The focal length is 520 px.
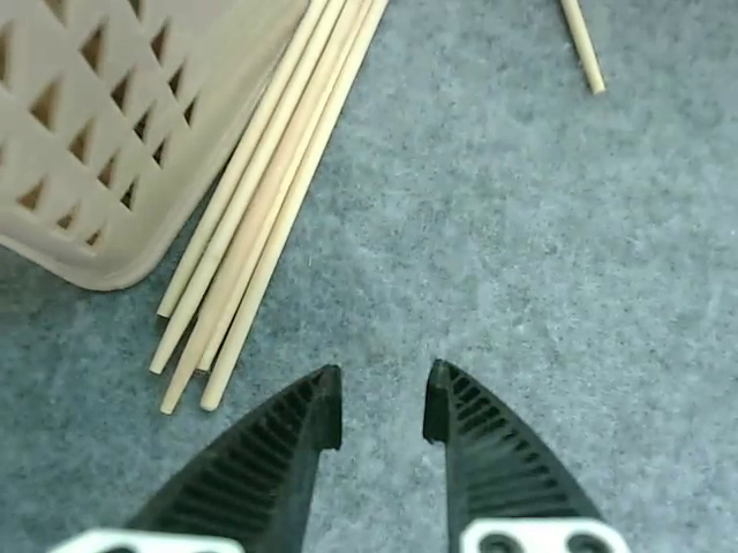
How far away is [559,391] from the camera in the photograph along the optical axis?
0.587 feet

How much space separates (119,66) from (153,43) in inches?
0.52

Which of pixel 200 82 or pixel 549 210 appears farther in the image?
pixel 549 210

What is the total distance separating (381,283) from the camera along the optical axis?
0.183 meters

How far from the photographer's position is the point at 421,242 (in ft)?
0.617

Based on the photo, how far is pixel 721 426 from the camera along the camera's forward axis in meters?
0.180

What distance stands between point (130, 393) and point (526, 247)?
0.144 meters

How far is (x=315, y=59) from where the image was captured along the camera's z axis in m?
0.200

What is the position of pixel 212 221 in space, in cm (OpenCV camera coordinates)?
(-5.9, -1.9, 18.0)

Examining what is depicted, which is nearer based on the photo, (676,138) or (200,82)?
(200,82)

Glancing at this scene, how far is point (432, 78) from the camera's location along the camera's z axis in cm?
20.4

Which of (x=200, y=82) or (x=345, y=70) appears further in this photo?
(x=345, y=70)

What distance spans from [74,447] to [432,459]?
113 millimetres

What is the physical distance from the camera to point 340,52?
0.201 metres

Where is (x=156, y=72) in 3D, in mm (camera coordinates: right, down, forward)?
(-56, -50, 128)

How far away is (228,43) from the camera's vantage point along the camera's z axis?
0.158 meters

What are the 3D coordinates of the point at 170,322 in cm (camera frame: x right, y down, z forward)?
(-7.1, 1.5, 17.3)

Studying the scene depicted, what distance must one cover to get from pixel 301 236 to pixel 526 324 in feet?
0.281

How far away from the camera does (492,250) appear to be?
189 mm

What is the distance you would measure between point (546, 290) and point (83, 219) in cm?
14.6

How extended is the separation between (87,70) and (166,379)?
0.327 ft
